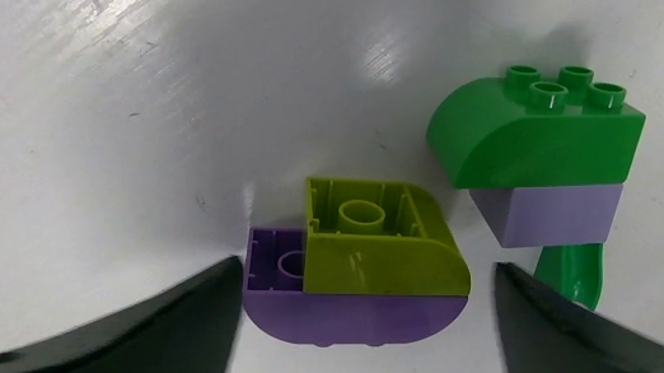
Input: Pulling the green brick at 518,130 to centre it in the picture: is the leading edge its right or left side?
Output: left
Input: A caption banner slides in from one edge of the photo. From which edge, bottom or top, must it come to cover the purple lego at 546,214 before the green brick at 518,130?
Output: bottom
